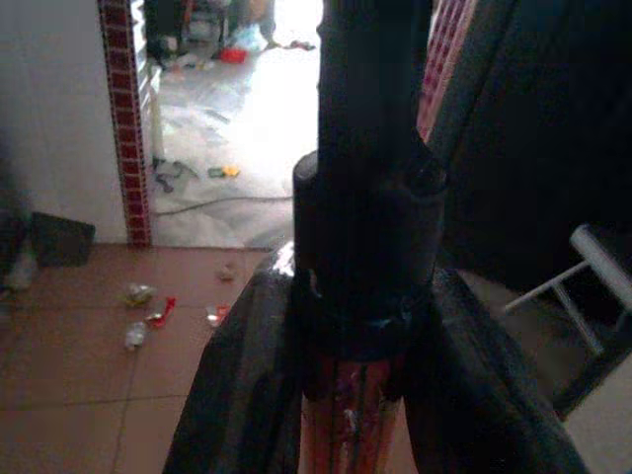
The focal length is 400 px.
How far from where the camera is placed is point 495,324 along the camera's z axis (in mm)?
64

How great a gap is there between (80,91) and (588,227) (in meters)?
1.37

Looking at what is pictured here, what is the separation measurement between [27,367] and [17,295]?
241mm

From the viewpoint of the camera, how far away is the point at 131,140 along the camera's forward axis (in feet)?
3.60

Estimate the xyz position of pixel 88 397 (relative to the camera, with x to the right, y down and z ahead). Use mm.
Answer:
(-516, 360, 901)

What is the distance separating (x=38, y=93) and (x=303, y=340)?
1213mm

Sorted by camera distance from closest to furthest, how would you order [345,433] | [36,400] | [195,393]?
[195,393] < [345,433] < [36,400]

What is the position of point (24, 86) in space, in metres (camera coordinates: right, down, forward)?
(-0.717, -0.366, 0.982)

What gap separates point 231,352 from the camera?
0.06 meters

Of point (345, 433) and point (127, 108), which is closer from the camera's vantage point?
point (345, 433)

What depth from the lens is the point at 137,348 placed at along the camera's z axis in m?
1.01

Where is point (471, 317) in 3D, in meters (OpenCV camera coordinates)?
(0.024, 0.013, 0.065)

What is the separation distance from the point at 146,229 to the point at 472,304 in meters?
1.34

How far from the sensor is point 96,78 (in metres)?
0.99

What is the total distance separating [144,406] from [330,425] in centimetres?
97.5

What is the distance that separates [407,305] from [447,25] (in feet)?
4.50

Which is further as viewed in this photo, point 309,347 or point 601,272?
point 601,272

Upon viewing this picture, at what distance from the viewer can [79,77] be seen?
3.235 ft

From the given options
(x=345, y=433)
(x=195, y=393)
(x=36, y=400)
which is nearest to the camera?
(x=195, y=393)

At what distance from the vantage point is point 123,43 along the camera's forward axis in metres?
0.95

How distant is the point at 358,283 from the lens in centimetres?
6.0

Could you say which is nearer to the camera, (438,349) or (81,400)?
(438,349)

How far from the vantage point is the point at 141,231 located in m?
1.28
